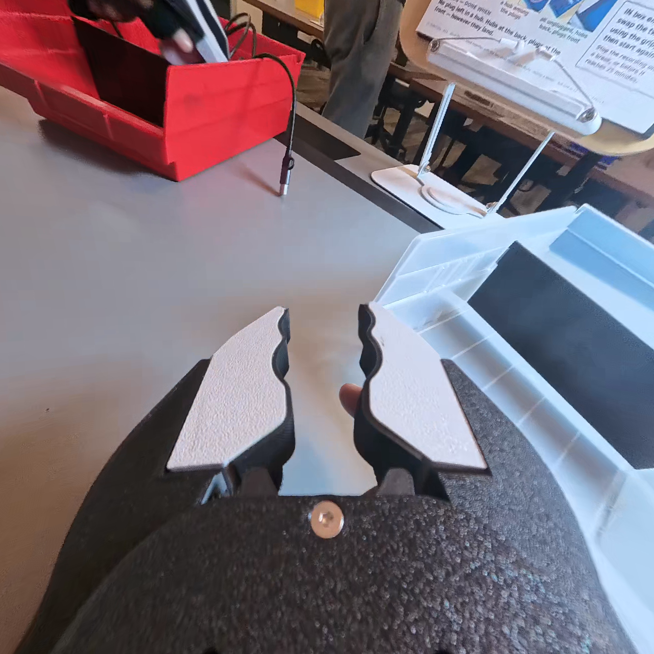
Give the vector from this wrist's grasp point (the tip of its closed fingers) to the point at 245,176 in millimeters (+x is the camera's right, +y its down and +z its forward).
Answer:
(-104, -184, 207)

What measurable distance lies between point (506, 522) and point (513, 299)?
0.246 meters

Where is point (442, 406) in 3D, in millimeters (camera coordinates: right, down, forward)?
(32, 22, 76)

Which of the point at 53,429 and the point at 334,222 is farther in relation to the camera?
the point at 334,222

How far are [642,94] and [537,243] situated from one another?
16.6 centimetres

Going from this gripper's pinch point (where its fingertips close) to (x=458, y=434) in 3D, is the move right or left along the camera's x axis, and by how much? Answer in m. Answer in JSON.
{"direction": "right", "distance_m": 0.034}

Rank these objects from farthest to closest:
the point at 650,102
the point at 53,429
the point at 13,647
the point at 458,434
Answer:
the point at 650,102
the point at 53,429
the point at 13,647
the point at 458,434

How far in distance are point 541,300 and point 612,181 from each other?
4.521 ft

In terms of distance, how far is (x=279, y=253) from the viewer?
0.277 meters

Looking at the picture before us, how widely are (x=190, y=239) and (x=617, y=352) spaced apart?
0.361 meters

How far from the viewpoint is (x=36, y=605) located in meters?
0.109

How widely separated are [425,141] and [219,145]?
70.25 inches

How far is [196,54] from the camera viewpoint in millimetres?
292

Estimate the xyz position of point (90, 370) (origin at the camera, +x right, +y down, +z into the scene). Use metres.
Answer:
(-0.143, 0.027, 0.166)

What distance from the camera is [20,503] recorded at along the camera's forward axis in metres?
0.125

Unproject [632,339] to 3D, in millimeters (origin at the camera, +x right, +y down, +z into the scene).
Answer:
(215, 9, 193)

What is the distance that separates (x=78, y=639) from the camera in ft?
0.123

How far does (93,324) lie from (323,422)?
6.58 inches

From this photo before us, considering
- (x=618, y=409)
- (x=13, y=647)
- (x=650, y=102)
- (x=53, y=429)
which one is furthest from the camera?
(x=650, y=102)

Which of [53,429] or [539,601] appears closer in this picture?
[539,601]

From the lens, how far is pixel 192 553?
45 mm

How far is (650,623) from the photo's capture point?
16.0 cm

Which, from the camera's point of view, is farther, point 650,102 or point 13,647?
point 650,102

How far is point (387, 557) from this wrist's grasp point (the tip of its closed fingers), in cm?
11.0

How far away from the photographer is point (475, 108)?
4.091ft

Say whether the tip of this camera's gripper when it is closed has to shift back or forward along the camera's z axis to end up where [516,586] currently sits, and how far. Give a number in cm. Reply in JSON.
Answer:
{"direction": "back", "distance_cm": 10.2}

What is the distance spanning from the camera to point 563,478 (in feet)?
0.663
